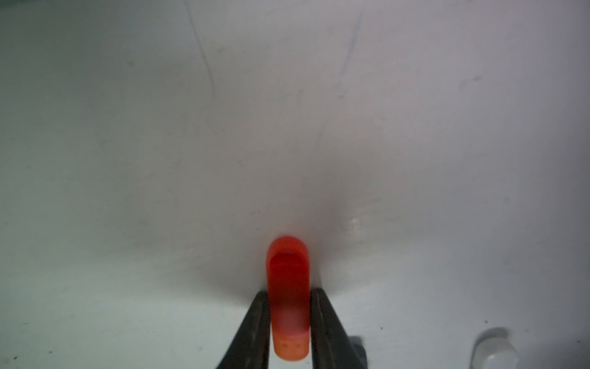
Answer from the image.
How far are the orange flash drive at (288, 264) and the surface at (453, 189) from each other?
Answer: 6.3 centimetres
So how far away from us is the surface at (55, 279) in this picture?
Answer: 8.5 centimetres
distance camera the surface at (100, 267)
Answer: 8.3 centimetres
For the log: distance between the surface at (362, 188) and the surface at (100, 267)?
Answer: 10.7 centimetres
